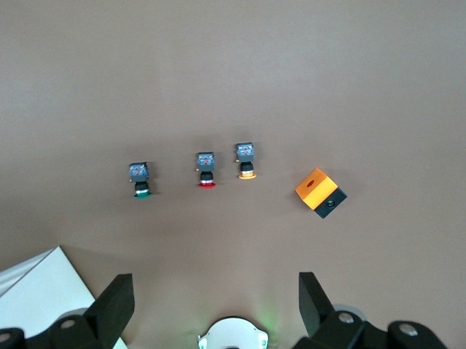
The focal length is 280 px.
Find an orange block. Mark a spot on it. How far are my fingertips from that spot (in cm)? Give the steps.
Where the fingertips would meet: at (216, 278), depth ≈ 16.4 cm
Orange block: at (316, 188), depth ≈ 58.4 cm
Forward = object depth − fingertip depth = 58.4 − 16.4 = 42.0 cm
Right of the fingertips ≈ 18.0 cm
Down from the fingertips ≈ -3.3 cm
Total distance = √(forward² + right² + down²) = √(42.0² + 18.0² + (-3.3)²) = 45.8 cm
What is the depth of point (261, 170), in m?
0.646
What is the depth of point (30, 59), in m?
0.572
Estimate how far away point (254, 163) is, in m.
0.642
